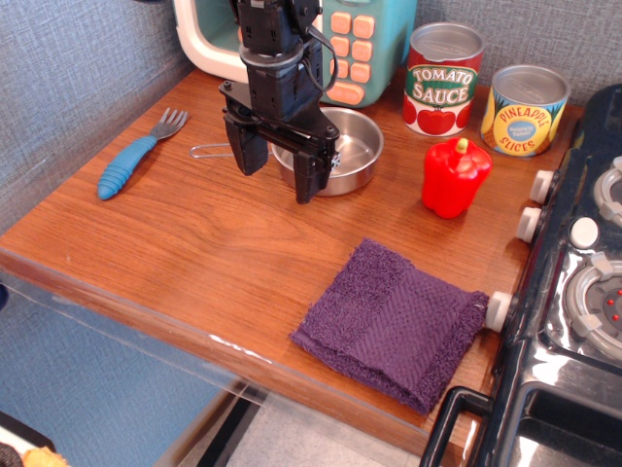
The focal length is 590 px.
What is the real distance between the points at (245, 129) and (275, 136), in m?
0.03
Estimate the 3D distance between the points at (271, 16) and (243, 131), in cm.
10.3
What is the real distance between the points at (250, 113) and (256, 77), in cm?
5.2
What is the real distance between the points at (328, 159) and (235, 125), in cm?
7.4
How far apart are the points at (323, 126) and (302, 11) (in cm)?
7.3
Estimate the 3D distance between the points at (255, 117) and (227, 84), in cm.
3.0
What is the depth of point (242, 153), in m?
0.43
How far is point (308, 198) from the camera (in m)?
0.42
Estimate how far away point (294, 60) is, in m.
0.36
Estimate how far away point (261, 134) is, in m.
0.42
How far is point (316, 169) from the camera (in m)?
0.40
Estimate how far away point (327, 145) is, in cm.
38.4
